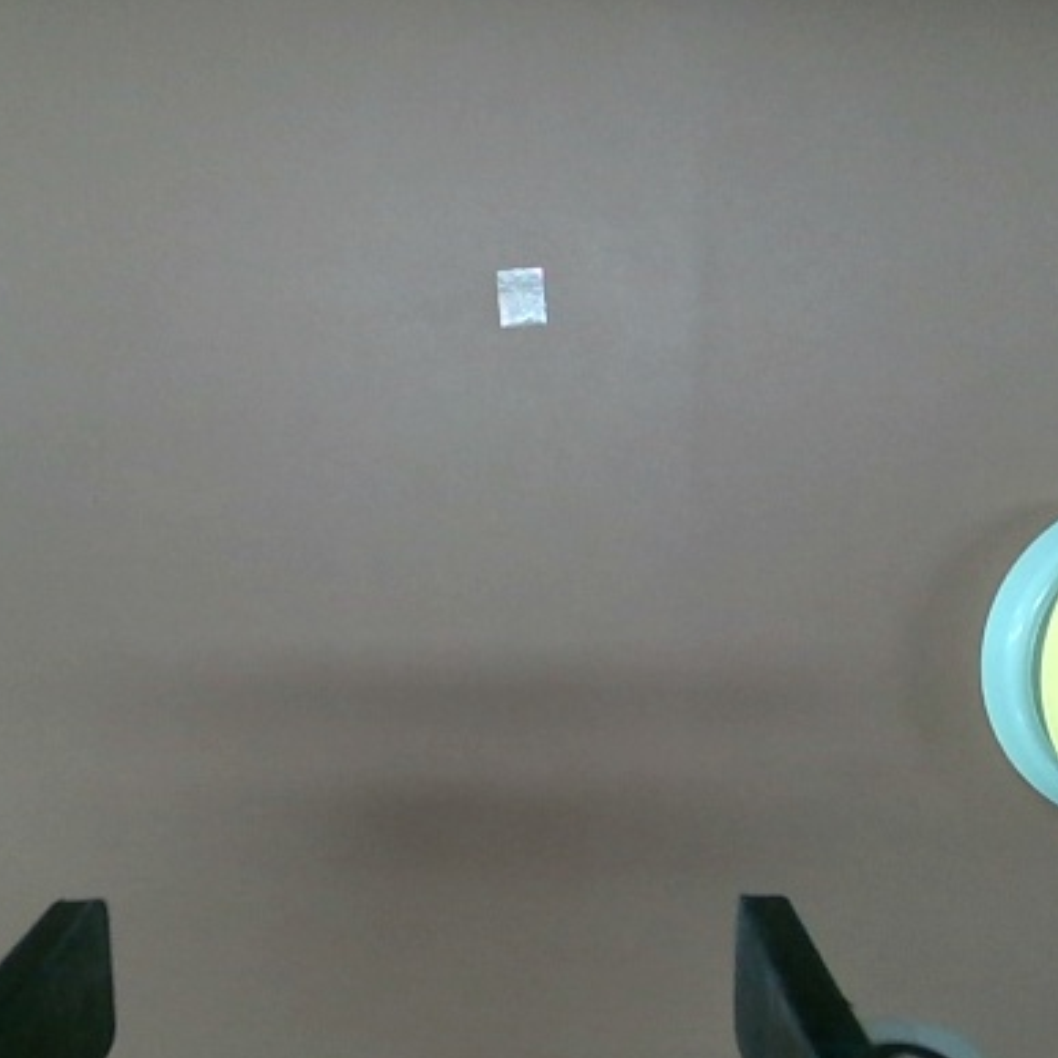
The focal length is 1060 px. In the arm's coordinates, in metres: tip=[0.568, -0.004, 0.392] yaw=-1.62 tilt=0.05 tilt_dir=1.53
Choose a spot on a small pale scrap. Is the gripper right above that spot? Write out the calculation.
Small pale scrap: at (520, 282)
Going straight down, the gripper lands at: (508, 572)
Gap right in the image: about 0.009 m
Gap up in the image: about 0.150 m
Image right, in the arm's axes = (cos(yaw), sin(yaw)) = (cos(-1.62), sin(-1.62)) = (-0.049, -0.999)
Image up, in the arm's axes = (-sin(yaw), cos(yaw)) = (0.999, -0.049)
Move = gap right * image right + gap up * image up = 0.009 * (-0.049, -0.999) + 0.150 * (0.999, -0.049) = (0.149, -0.016) m
Goal = tip + move = (0.568, -0.004) + (0.149, -0.016) = (0.717, -0.020) m
Length of the move = sqrt(0.149^2 + (-0.016)^2) = 0.150 m
Lined up (within 0.02 m)? 0.150 >= 0.02, so no
